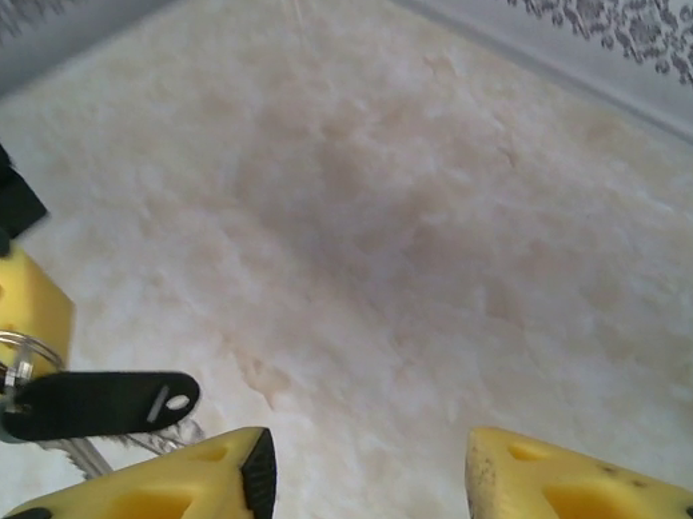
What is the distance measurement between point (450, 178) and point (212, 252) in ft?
0.772

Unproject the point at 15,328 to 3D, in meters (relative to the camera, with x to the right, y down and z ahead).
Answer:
(-0.085, 0.018, 0.136)

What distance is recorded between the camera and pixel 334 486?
0.371 metres

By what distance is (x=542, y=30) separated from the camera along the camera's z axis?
56.6 centimetres

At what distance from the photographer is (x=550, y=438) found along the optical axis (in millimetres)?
368

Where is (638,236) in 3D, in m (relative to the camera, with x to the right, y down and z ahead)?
(0.254, -0.020, 0.445)

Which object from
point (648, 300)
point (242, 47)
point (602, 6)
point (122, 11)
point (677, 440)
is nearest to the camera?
point (677, 440)

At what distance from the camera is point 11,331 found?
0.135 meters

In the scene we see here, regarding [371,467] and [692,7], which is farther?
[692,7]

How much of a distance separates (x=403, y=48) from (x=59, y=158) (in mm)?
408

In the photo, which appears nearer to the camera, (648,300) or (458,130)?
(648,300)

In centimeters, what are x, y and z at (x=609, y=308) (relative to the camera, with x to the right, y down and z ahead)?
(21.2, 4.0, 41.4)

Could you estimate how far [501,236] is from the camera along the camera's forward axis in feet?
1.514

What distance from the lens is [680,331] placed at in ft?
1.301

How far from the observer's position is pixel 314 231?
49.0 cm

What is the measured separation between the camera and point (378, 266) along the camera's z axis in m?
0.461

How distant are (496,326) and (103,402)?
1.097ft

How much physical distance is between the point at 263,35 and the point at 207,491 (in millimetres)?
674

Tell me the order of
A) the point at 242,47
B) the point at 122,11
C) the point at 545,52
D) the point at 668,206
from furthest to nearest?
1. the point at 122,11
2. the point at 242,47
3. the point at 545,52
4. the point at 668,206

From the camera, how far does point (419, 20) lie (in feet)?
2.097

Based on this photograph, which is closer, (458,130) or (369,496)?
(369,496)

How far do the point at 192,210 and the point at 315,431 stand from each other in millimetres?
253

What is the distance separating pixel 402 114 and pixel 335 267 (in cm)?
19.8
